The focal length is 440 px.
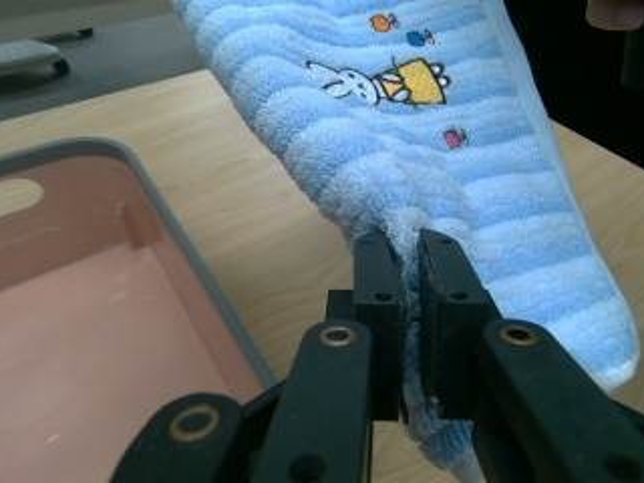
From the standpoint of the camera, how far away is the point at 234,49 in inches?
5.74

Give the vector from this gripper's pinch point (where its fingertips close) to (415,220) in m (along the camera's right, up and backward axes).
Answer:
(0.005, 0.012, 0.000)

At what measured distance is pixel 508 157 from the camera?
161 millimetres

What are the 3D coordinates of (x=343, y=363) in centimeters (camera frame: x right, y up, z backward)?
(0.3, -1.8, -6.4)

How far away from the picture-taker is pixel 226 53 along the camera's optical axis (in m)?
0.146

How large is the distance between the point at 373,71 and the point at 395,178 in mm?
74

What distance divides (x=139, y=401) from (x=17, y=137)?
31.7 cm

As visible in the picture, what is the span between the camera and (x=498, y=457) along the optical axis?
6.6 centimetres

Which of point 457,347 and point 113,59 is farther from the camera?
point 113,59

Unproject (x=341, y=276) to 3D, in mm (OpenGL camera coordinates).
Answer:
(15, -25, -315)

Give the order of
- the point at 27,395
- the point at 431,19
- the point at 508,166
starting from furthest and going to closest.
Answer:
the point at 27,395 → the point at 431,19 → the point at 508,166

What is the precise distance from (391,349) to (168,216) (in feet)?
0.591

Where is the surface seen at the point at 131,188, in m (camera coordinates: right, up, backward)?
(-0.120, 0.034, -0.285)

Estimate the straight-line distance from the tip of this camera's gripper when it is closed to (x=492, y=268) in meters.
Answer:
0.043

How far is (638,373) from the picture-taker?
0.857 feet

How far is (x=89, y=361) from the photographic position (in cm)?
26.9

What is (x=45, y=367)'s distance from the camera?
0.267 meters

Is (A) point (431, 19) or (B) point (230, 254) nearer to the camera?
(A) point (431, 19)

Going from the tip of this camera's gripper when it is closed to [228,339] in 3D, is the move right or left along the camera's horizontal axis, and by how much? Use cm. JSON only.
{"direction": "left", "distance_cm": 6.1}

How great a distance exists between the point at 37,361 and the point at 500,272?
26.9cm

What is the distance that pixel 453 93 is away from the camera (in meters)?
0.171

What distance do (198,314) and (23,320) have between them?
0.122 m

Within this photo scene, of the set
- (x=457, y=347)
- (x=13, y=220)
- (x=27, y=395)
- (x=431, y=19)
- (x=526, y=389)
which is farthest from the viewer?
(x=13, y=220)

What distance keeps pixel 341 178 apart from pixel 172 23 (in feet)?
7.458

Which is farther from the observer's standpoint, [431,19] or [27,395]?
[27,395]

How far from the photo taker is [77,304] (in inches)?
11.69

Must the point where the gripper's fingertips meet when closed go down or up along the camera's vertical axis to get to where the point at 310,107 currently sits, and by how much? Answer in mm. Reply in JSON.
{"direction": "up", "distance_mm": 46}
